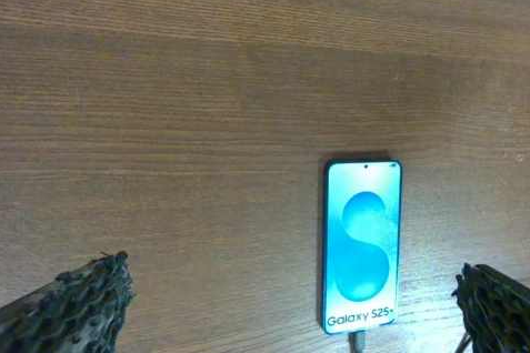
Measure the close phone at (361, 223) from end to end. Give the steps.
Physical span ≈ 15.7 cm
Edges: (360, 329), (363, 162)
Span in the image = √((363 - 360)² + (329 - 162)²) = 167 px
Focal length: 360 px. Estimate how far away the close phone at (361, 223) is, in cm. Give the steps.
Depth = focal length × physical span / span in the image = 360 × 15.7 / 167 = 33.8 cm
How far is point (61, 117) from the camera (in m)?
0.248
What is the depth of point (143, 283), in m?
0.275
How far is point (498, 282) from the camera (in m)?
0.082
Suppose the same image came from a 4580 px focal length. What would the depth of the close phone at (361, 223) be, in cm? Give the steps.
Depth = focal length × physical span / span in the image = 4580 × 15.7 / 167 = 430.6 cm
